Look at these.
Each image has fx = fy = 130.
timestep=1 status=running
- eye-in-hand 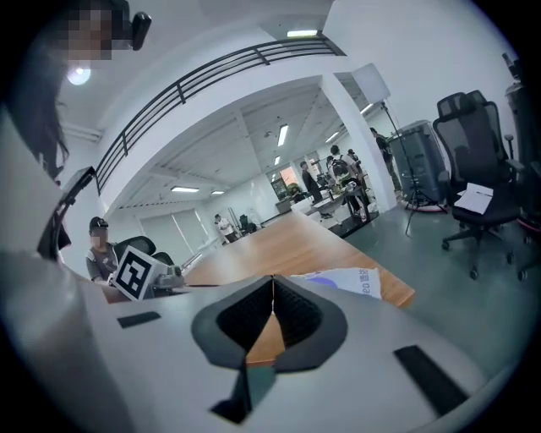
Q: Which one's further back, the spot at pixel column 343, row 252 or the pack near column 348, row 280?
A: the spot at pixel column 343, row 252
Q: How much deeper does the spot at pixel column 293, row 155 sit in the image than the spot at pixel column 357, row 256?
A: 14.2 feet
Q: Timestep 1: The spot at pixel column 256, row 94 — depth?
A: 4.7 feet
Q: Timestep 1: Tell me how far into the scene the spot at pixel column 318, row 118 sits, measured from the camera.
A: 11.4 feet
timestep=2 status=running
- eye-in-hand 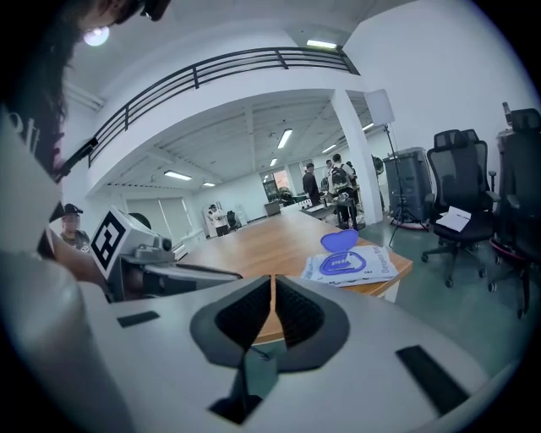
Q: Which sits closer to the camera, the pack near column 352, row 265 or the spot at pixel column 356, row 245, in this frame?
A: the pack near column 352, row 265
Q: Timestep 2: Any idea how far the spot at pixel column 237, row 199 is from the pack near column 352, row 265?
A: 17.1 feet
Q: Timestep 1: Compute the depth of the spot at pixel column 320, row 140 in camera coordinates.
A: 14.7 feet
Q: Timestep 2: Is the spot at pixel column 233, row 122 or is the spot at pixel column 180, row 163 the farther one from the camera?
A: the spot at pixel column 180, row 163
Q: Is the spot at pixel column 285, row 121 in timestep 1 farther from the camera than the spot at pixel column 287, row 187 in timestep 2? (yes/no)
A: no
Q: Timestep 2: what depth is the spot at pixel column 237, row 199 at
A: 17.0 feet
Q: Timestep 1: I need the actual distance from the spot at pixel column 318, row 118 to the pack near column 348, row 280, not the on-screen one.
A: 15.7 feet
